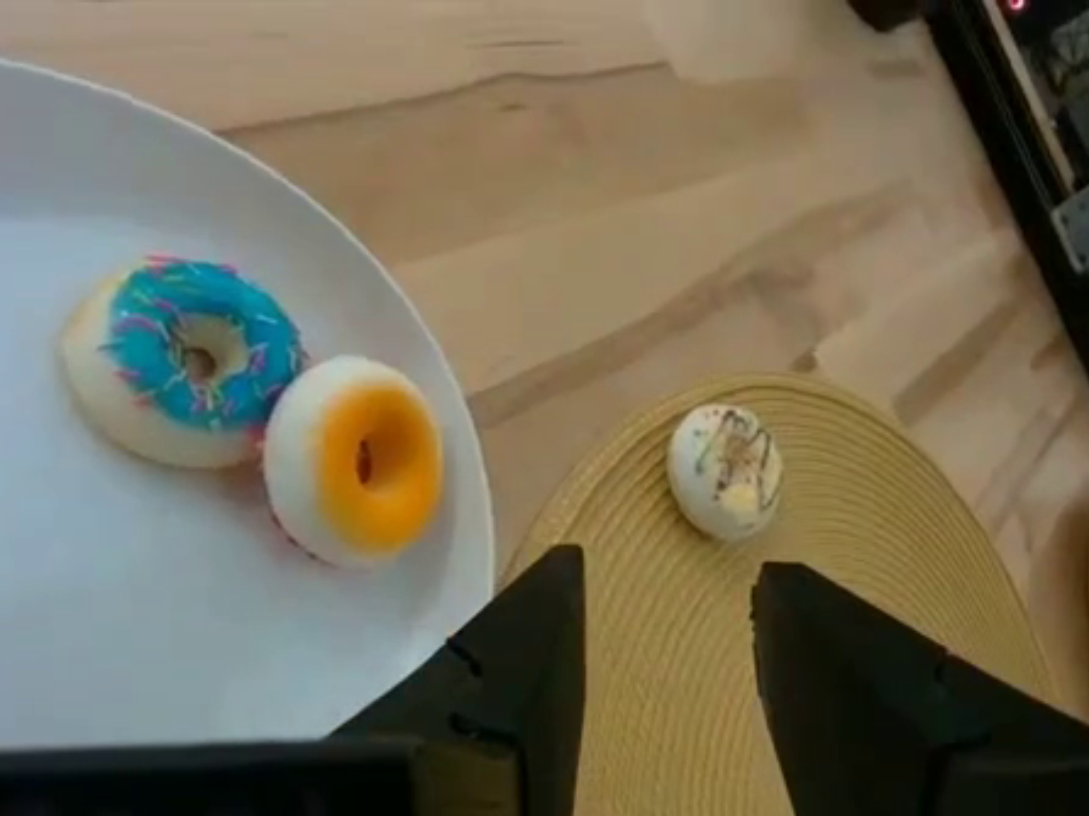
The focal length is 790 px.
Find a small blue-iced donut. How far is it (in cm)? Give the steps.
Location: (179, 338)
Edge pixels: (131, 447), (226, 268)
Size in pixels = sqrt((226 - 131)^2 + (447 - 268)^2) = 203 px
Actual size ≈ 4.6 cm
Distance = focal length * actual size / size in pixels = 790 * 4.6 / 203 = 17.9 cm
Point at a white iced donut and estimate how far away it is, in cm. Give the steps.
Location: (723, 460)
Edge pixels: (725, 406), (725, 538)
Size in pixels = 538 - 406 = 132 px
Actual size ≈ 4.6 cm
Distance = focal length * actual size / size in pixels = 790 * 4.6 / 132 = 27.5 cm
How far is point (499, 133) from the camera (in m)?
0.28
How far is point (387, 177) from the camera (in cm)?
24.2
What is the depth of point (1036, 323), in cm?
55.5
